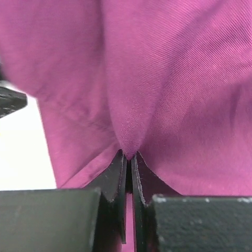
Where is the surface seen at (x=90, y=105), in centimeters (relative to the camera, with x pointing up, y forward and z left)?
(1.4, 14.1, 2.4)

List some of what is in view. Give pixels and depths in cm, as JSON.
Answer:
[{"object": "pack", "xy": [179, 79], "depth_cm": 11.9}]

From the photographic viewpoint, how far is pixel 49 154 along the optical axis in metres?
0.16

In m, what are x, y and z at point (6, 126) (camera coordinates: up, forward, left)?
(0.000, 0.207, 0.118)

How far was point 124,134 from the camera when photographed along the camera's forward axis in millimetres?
124

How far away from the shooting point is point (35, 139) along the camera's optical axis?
21.3 centimetres

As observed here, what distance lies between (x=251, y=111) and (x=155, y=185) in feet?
0.31

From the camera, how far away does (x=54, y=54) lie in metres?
0.12

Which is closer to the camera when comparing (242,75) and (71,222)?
(71,222)

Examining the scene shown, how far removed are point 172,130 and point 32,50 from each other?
9.8 centimetres

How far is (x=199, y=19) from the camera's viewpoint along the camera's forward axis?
0.10m

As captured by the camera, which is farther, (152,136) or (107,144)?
(107,144)

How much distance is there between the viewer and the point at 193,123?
0.14m

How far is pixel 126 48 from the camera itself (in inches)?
4.16

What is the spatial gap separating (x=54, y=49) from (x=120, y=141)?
6.6 cm

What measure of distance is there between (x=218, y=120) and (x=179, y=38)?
0.06m

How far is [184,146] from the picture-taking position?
142 millimetres
